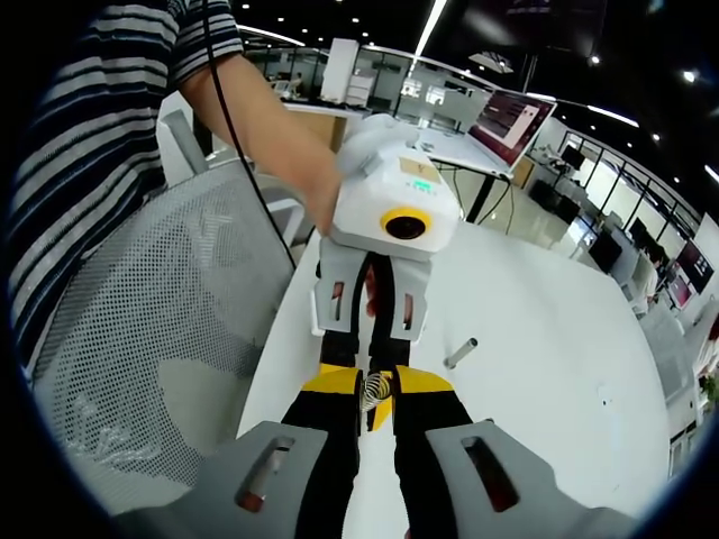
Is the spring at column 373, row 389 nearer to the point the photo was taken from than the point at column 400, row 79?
Yes
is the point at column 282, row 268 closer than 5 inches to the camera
No
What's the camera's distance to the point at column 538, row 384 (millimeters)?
255 millimeters
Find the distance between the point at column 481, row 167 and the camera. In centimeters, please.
49.0 centimeters
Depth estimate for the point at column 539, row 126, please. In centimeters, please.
38.9 centimeters
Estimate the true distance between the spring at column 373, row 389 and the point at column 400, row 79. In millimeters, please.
5597 millimeters
